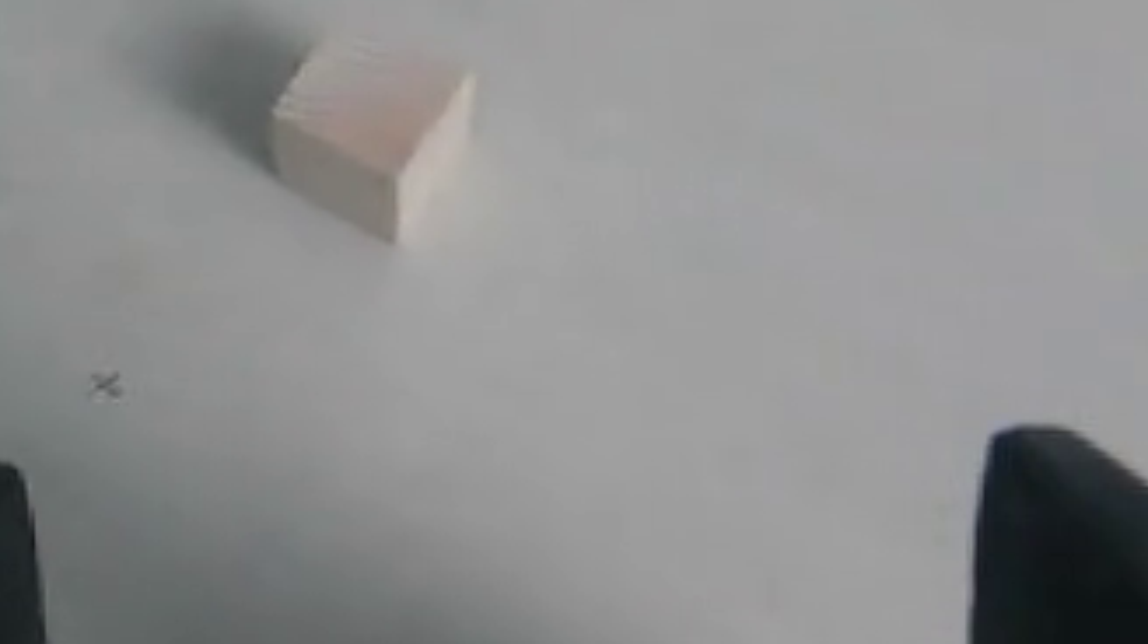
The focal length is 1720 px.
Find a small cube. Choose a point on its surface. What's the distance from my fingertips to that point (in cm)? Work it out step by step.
Where the fingertips would meet: at (500, 579), depth ≈ 12.0 cm
Small cube: at (369, 124), depth ≈ 43.8 cm
Ahead = object depth - fingertip depth = 43.8 - 12.0 = 31.8 cm
Right of the fingertips ≈ -2.9 cm
Down from the fingertips ≈ -2.6 cm
Straight-line distance = √(ahead² + right² + down²) = √(31.8² + (-2.9)² + (-2.6)²) = 32.0 cm
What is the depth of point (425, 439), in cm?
43.8
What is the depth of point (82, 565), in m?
0.42
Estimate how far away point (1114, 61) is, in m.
0.51
